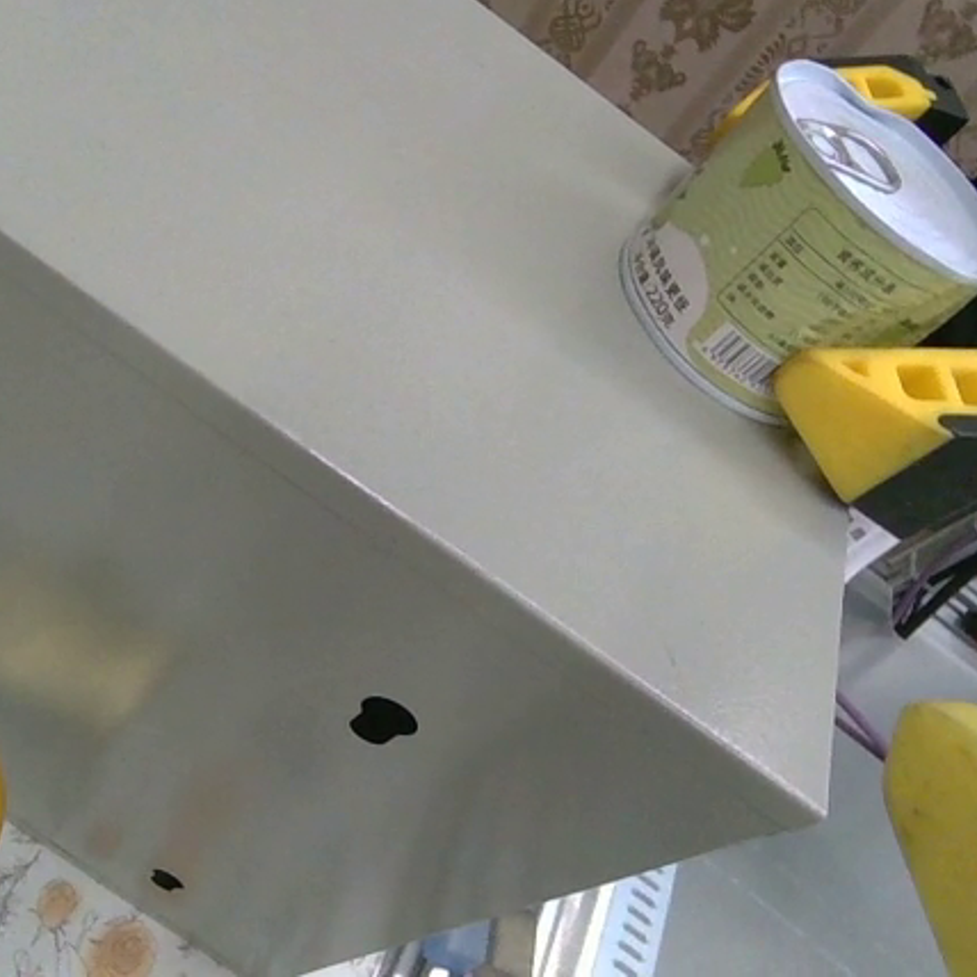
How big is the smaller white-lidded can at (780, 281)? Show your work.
Actual size ≈ 8.9 cm
Edge pixels: (687, 376), (925, 137)
Apparent size = √((925 − 687)² + (376 − 137)²) = 337 px
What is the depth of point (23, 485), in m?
0.215
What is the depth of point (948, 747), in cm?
8.3
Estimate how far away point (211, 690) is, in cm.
24.2
